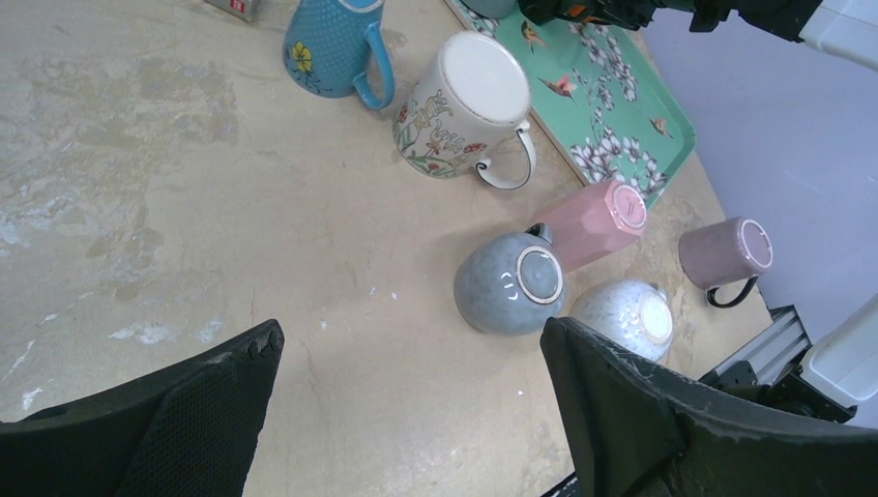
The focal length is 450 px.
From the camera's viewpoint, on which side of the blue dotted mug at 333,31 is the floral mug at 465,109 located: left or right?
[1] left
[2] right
2
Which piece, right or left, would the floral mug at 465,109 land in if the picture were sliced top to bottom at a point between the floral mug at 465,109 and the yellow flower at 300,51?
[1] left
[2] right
2
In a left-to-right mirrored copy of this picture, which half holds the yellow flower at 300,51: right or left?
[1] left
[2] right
2
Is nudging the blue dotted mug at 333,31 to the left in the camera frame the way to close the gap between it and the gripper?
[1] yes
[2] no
2
